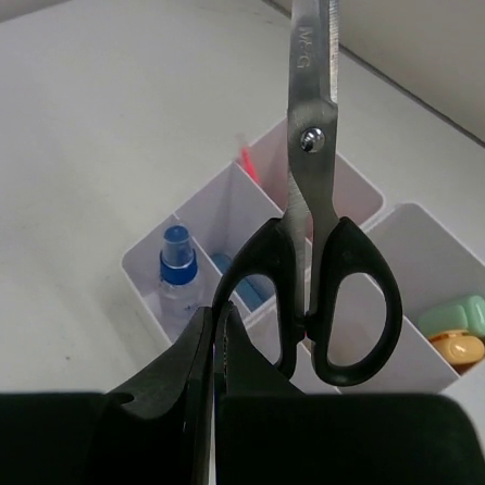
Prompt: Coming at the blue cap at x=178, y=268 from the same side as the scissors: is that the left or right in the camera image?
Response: Right.

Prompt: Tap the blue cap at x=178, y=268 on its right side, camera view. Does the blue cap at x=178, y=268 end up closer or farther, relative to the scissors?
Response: Farther.

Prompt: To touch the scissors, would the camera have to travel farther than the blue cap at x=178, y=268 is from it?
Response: No.

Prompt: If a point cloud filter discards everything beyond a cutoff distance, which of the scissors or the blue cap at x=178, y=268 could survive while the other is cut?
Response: The scissors.

